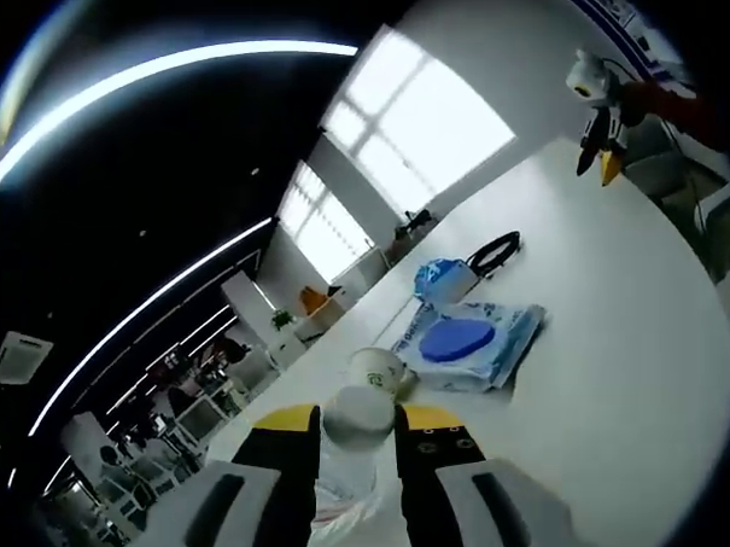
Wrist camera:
- What's the distance from my viewpoint to the surface at (239, 279)? Roughly is fine.
- 6.2 m.
- Find out if the surface at (330, 138) is farther than 1.6 m from the camera
- Yep.
- Estimate the camera's range to the surface at (297, 323). Roughly is fine.
- 3.9 m.
- Is the surface at (460, 215) more in the foreground than the surface at (333, 139)?
- Yep.
- What's the camera depth reading for the surface at (237, 318)? Roughly is fine.
- 5.9 m.
